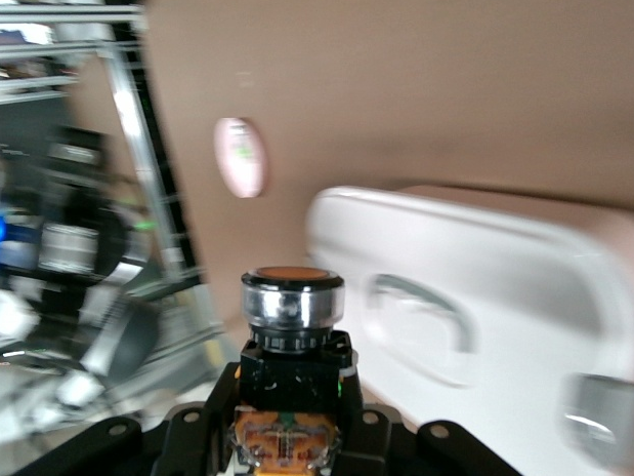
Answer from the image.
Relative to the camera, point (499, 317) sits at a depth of 29 centimetres.
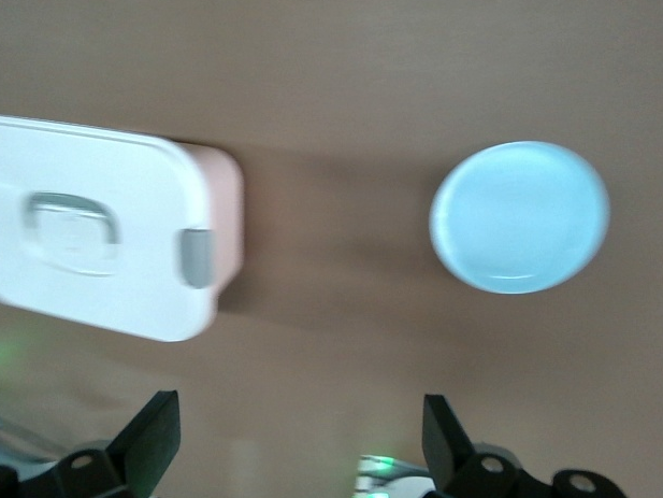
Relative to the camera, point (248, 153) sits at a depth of 55 centimetres.
